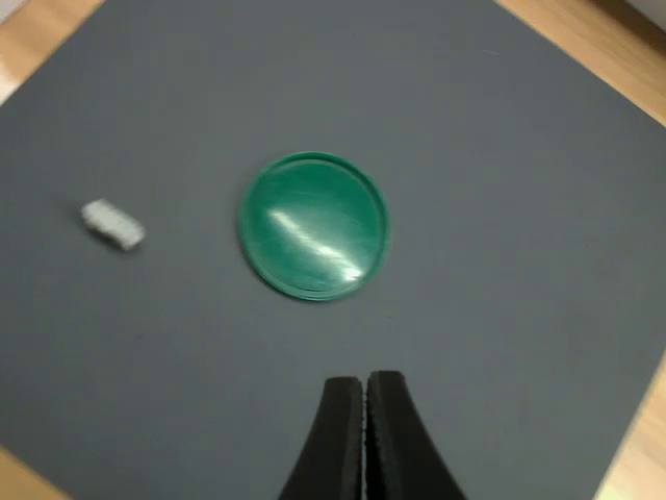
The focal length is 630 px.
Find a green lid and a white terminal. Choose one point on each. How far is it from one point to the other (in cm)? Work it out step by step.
Green lid: at (313, 225), depth ≈ 36.9 cm
White terminal: at (110, 223), depth ≈ 33.8 cm
Offset across the image ≈ 10.7 cm
Depth offset = 36.9 - 33.8 = 3.1 cm
Total distance = √(offset across the image² + depth offset²) = √(10.7² + 3.1²) = 11.1 cm
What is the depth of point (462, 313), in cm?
37.5
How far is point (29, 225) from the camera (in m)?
0.344
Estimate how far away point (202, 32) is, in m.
0.390
